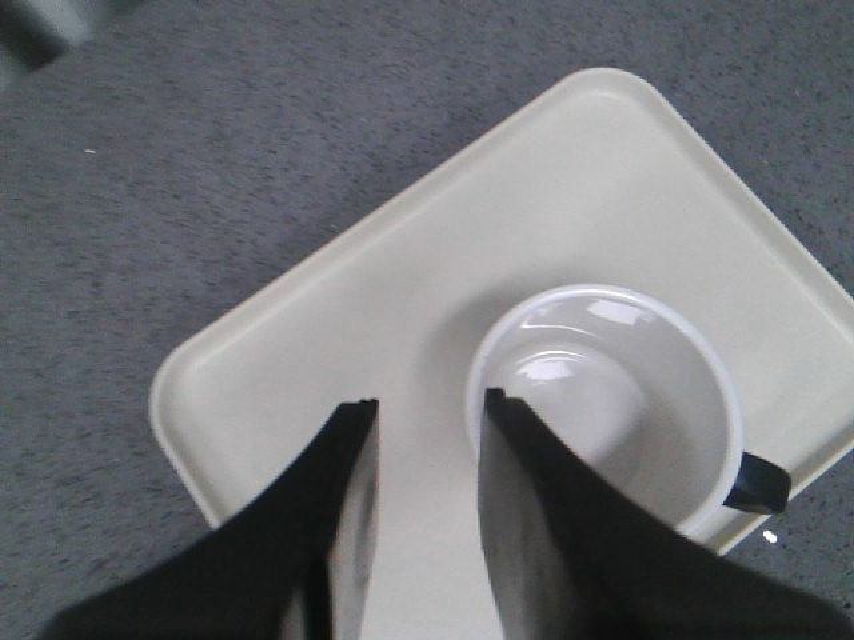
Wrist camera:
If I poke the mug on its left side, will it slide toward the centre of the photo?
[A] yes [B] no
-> B
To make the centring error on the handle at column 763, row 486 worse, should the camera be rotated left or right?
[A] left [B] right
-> A
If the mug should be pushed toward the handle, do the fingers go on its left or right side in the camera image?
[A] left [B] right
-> A
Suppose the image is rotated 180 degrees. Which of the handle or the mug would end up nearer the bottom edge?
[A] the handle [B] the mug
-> B
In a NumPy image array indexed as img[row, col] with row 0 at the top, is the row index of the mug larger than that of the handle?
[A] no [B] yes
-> A
